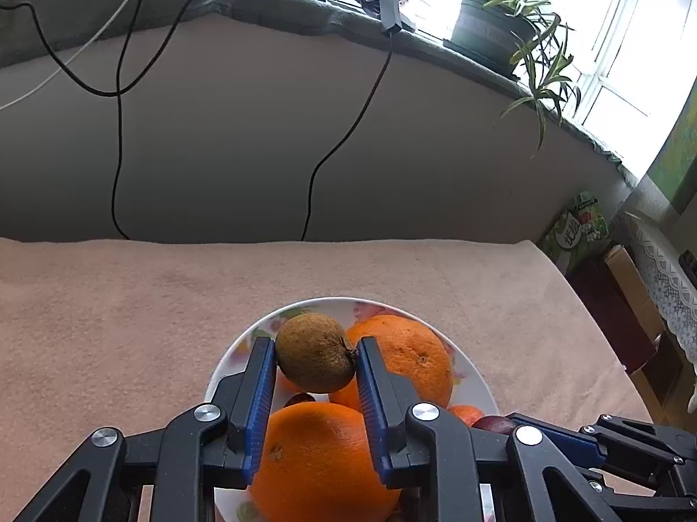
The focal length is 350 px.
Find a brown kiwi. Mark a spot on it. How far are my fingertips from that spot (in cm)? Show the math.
Where the fingertips would meet: pixel (315, 347), depth: about 13.1 cm
Brown kiwi: pixel (314, 351), depth: about 11.1 cm
Ahead = object depth - fingertip depth = 11.1 - 13.1 = -2.0 cm
Right of the fingertips: about 0.0 cm
Down from the fingertips: about -0.4 cm
Distance = sqrt(ahead^2 + right^2 + down^2) = sqrt((-2.0)^2 + 0.0^2 + (-0.4)^2) = 2.0 cm
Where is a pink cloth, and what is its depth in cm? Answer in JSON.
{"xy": [41, 323], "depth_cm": 17.1}
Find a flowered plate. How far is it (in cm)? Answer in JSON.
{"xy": [232, 363], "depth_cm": 17.3}
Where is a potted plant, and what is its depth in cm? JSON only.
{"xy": [491, 25], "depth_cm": 38.8}
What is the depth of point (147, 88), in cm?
27.8
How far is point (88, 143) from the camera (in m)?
0.290
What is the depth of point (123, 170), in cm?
32.6
